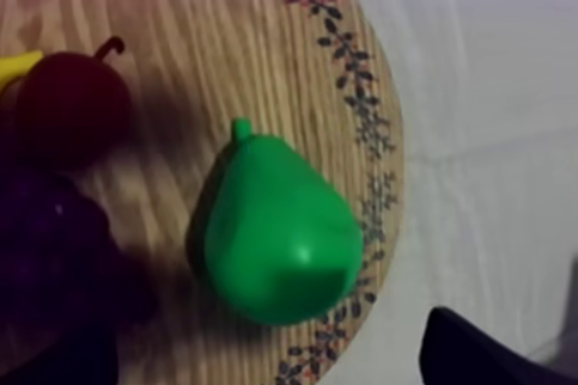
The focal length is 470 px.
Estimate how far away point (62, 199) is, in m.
0.170
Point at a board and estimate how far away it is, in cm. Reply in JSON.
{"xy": [176, 73], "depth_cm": 22.1}
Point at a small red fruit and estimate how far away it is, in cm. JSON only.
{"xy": [73, 105], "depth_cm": 16.4}
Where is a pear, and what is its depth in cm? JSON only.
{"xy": [283, 239], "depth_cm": 18.0}
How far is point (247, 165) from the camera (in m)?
0.203
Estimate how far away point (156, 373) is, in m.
0.229
